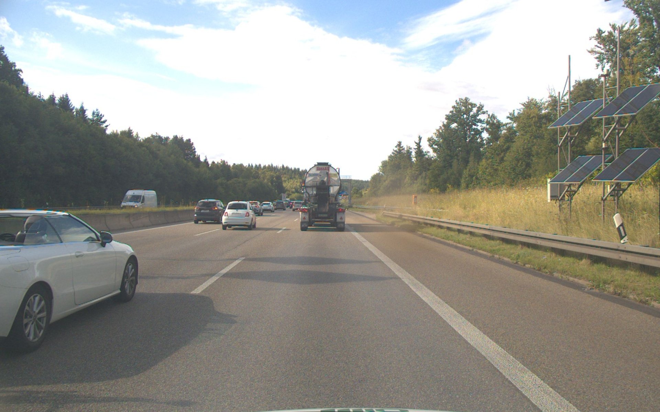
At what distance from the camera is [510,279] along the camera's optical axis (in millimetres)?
11205

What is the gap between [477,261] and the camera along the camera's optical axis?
14.6 metres

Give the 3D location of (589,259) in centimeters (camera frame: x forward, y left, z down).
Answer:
(1245, -569, 122)

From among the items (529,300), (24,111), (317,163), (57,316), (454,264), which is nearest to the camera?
(57,316)

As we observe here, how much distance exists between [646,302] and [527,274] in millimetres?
3240

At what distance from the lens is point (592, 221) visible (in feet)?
50.0

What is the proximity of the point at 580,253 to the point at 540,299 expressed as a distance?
17.3 feet

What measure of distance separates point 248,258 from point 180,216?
2840 centimetres

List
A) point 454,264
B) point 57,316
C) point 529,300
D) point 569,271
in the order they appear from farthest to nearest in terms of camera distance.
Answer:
point 454,264, point 569,271, point 529,300, point 57,316

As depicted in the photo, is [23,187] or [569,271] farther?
[23,187]

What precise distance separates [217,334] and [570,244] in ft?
30.3

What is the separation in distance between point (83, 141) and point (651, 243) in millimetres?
74765

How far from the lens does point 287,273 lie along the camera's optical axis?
39.2 ft

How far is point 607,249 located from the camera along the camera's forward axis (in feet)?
36.9

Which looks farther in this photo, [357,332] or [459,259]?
[459,259]

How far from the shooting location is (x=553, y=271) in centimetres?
1242

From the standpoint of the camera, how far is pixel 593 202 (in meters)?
18.1

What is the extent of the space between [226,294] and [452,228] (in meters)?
18.8

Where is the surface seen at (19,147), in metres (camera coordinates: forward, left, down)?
(56.80, 32.35, -5.36)

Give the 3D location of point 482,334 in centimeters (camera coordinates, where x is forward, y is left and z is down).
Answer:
(645, -171, 146)

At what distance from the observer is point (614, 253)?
1084 centimetres

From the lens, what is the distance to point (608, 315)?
7604 mm

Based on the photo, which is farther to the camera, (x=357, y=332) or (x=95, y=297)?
(x=95, y=297)
